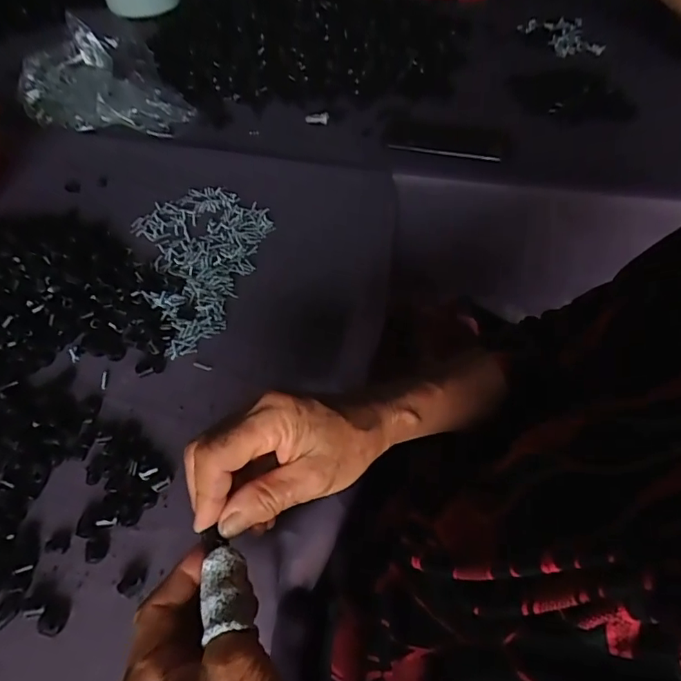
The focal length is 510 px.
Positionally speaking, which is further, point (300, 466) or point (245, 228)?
point (245, 228)

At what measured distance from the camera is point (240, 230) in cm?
55.9

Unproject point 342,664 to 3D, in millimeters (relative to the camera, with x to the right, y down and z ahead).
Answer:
(1, 193, 309)

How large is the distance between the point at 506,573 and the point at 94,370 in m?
0.37

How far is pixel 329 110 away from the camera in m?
0.75

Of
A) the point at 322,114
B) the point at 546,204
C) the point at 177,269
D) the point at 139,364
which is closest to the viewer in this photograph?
the point at 139,364

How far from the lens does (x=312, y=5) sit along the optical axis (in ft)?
2.76

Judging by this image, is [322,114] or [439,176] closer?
[439,176]

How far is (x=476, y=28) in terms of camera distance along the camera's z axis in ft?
2.91

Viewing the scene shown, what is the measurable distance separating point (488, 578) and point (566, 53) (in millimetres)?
891

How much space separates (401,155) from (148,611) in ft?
1.90

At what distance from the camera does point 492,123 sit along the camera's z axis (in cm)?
68.6

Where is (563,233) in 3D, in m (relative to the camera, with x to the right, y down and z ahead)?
(0.292, -0.141, 0.651)

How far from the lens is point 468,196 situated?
645 millimetres

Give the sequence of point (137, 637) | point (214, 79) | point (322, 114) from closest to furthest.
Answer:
point (137, 637) → point (322, 114) → point (214, 79)

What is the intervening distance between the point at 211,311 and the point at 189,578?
27.2cm

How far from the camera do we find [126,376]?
0.44m

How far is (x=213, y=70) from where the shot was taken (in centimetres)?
81.5

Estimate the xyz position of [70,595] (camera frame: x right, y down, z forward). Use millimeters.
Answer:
(-174, 164, 335)

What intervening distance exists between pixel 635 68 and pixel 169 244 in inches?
27.98

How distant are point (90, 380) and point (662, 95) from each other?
32.78 inches

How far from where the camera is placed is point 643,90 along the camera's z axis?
0.72 m

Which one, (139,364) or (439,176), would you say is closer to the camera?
(139,364)
